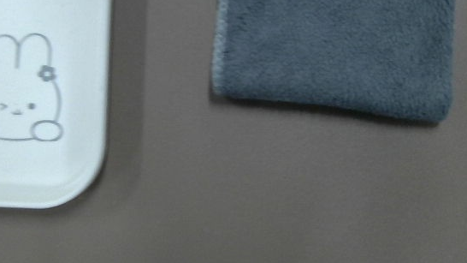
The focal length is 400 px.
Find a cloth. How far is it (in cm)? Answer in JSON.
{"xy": [339, 9], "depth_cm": 21.1}
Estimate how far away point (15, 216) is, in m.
0.226
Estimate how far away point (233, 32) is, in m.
0.212
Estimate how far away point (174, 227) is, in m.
0.216
